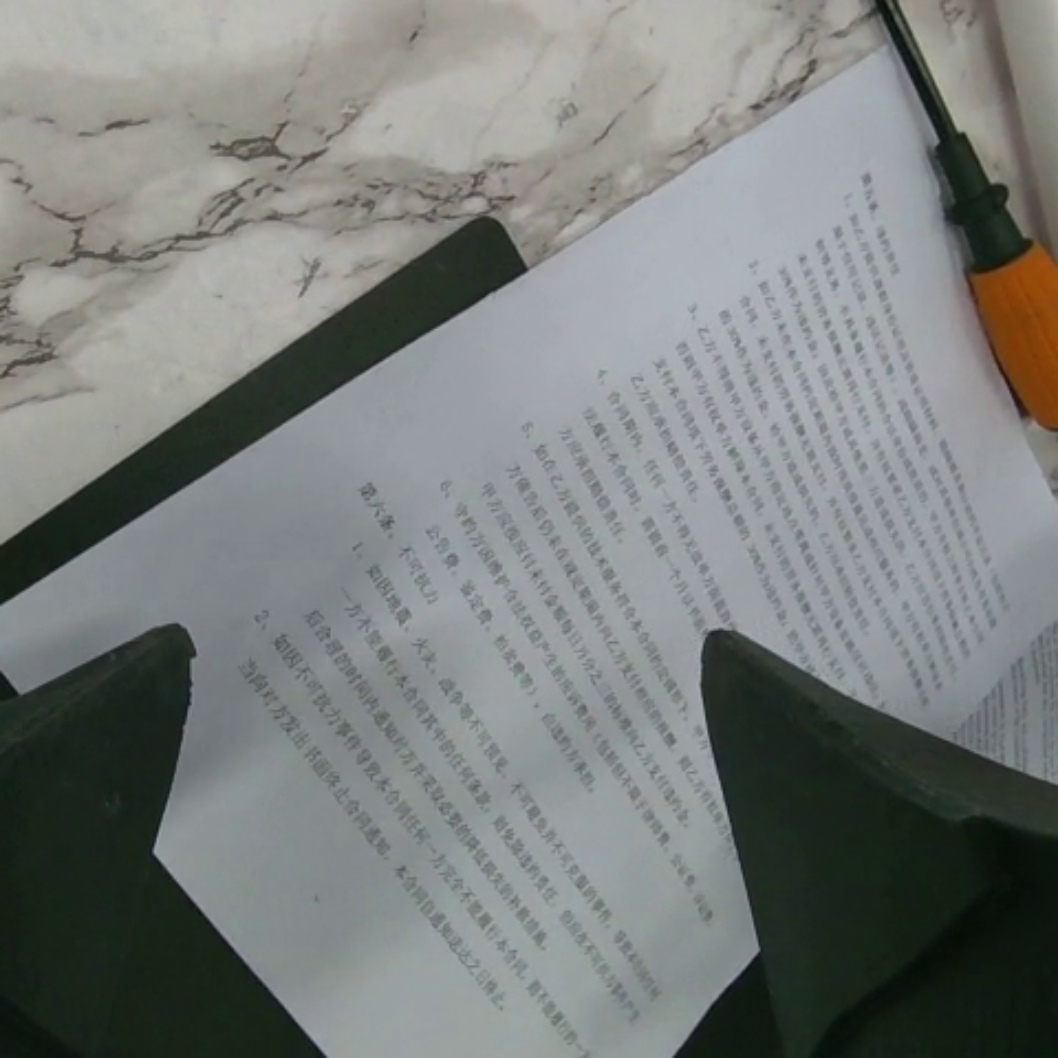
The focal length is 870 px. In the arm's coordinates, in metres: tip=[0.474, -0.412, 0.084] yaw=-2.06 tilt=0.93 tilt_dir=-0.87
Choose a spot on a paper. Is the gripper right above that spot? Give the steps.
Paper: pixel (732, 417)
Where the gripper would land: (342, 613)
Offset right in the image ≈ 0.115 m
Offset up in the image ≈ 0.050 m
Image right, in the arm's axes = (cos(yaw), sin(yaw)) = (cos(-2.06), sin(-2.06)) = (-0.470, -0.883)
Image up, in the arm's axes = (-sin(yaw), cos(yaw)) = (0.883, -0.470)
Move = offset right × image right + offset up × image up = 0.115 × (-0.470, -0.883) + 0.050 × (0.883, -0.470) = (-0.010, -0.125) m
Target = tip + move = (0.474, -0.412) + (-0.010, -0.125) = (0.464, -0.537) m
Distance to move = √((-0.010)² + (-0.125)²) = 0.125 m
Lined up (within 0.02 m)? 0.125 ≥ 0.02, so no
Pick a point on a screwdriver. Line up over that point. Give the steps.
Screwdriver: pixel (1037, 325)
Where the gripper would land: (342, 613)
Offset right in the image ≈ 0.225 m
Offset up in the image ≈ 0.084 m
Image right, in the arm's axes = (cos(yaw), sin(yaw)) = (cos(-2.06), sin(-2.06)) = (-0.470, -0.883)
Image up, in the arm's axes = (-sin(yaw), cos(yaw)) = (0.883, -0.470)
Move = offset right × image right + offset up × image up = 0.225 × (-0.470, -0.883) + 0.084 × (0.883, -0.470) = (-0.032, -0.238) m
Target = tip + move = (0.474, -0.412) + (-0.032, -0.238) = (0.442, -0.650) m
Distance to move = √((-0.032)² + (-0.238)²) = 0.240 m
Lined up before moving (within 0.02 m)? 0.240 ≥ 0.02, so no
